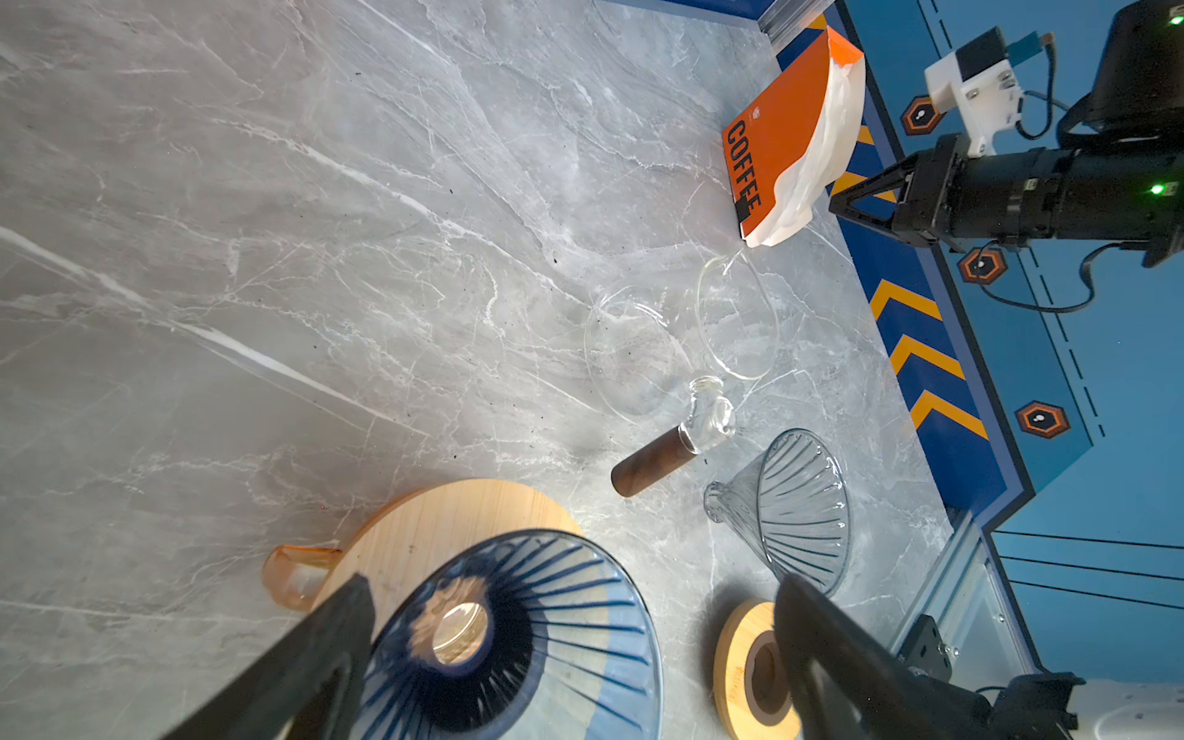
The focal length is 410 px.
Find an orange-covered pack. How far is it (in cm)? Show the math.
Pixel: (768, 147)
Opposite edges: (753, 101), (836, 179)
Span in the image = sqrt((836 - 753)^2 + (179 - 101)^2) = 114 px
True span: about 11.4 cm
Distance = focal length * true span / span in the image = 410 * 11.4 / 114 = 41.0 cm
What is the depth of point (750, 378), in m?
0.42
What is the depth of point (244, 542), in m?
0.21
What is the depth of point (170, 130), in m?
0.22
